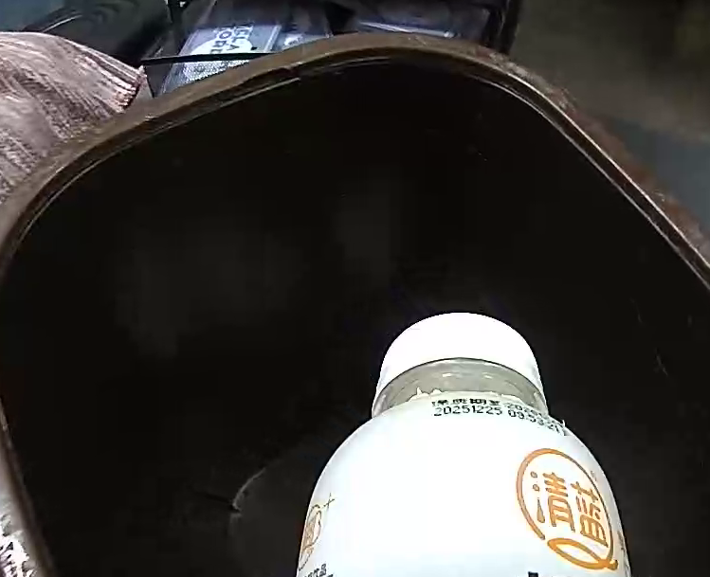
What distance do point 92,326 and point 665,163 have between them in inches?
50.73

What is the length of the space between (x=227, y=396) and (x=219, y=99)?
0.171m

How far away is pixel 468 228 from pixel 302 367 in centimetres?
13.4

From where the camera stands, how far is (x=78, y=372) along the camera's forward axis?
0.189 meters

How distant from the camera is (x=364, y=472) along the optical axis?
0.317 ft

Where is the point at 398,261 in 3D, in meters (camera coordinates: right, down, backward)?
(0.021, -0.013, -0.280)

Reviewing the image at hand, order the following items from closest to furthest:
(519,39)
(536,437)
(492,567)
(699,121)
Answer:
(492,567), (536,437), (699,121), (519,39)

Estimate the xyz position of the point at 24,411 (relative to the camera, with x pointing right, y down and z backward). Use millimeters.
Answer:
(-92, 27, -139)

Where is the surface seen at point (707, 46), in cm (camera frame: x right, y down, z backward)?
(112.2, -90.3, -161.3)

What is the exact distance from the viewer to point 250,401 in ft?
1.079

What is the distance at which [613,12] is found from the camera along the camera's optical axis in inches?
66.70

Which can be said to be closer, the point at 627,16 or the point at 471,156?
the point at 471,156

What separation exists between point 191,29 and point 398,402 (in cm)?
57.2

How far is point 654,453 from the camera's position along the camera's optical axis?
0.198 m

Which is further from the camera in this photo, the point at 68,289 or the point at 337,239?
the point at 337,239

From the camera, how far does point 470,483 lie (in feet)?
0.281

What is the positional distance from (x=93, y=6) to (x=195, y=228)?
0.710 metres

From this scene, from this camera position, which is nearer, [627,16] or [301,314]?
[301,314]

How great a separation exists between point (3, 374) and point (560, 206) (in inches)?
7.27

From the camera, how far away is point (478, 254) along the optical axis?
0.254m

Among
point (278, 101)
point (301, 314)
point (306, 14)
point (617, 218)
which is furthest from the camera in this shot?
point (306, 14)

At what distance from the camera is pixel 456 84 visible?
205mm

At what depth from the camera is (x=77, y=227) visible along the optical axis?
0.586ft
